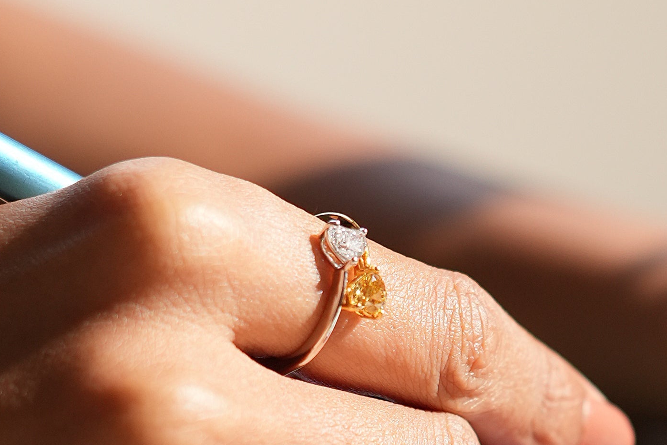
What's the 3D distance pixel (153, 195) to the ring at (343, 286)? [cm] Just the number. 2.3
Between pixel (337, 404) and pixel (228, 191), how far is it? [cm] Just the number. 2.6
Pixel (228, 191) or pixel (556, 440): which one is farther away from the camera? pixel (556, 440)
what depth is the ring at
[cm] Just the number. 15.4
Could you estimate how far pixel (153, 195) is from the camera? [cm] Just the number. 14.8
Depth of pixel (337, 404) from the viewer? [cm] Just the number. 15.5
